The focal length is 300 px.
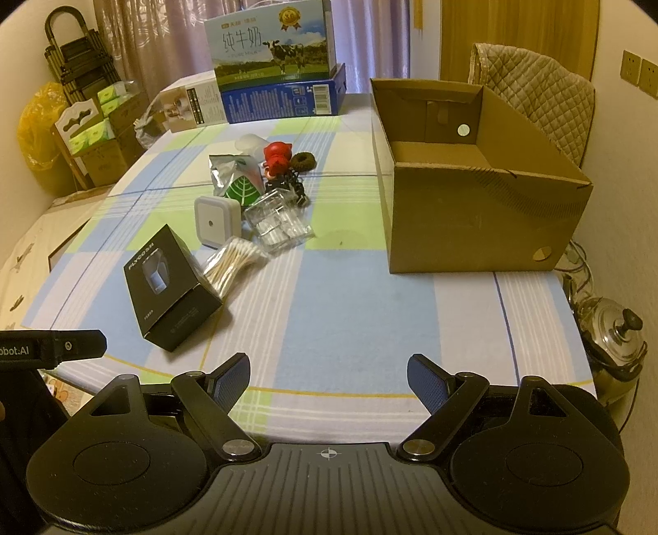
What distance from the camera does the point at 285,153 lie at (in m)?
0.473

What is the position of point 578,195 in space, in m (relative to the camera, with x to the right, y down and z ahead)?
(0.240, -0.085, 0.213)

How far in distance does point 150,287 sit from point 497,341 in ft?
1.166

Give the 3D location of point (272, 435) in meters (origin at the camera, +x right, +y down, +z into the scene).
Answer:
(-0.046, 0.126, 0.231)

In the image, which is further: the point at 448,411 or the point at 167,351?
the point at 167,351

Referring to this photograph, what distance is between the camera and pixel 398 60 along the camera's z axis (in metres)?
1.195

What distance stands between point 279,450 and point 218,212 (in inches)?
13.28

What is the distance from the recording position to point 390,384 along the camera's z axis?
0.251 metres

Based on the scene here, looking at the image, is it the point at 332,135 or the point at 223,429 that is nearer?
the point at 223,429

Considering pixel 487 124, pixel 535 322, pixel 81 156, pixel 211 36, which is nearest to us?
pixel 535 322

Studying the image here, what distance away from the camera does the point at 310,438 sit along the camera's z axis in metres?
0.228

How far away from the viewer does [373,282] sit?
1.057 feet

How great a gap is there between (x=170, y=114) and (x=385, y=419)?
32.60 inches

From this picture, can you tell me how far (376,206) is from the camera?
1.333 feet

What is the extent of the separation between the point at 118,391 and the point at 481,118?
2.007ft

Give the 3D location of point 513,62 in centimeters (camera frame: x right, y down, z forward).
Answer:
(48.4, -57.3, 53.1)

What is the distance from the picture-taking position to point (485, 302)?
29.0 cm

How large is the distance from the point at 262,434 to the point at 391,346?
5.48 inches

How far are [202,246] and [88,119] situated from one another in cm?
140.7

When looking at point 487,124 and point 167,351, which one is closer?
point 167,351

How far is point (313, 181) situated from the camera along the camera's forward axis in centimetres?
45.8

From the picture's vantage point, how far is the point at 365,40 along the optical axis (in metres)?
1.146

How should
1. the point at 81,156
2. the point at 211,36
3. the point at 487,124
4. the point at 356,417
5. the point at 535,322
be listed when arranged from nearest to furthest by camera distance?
1. the point at 356,417
2. the point at 535,322
3. the point at 487,124
4. the point at 211,36
5. the point at 81,156
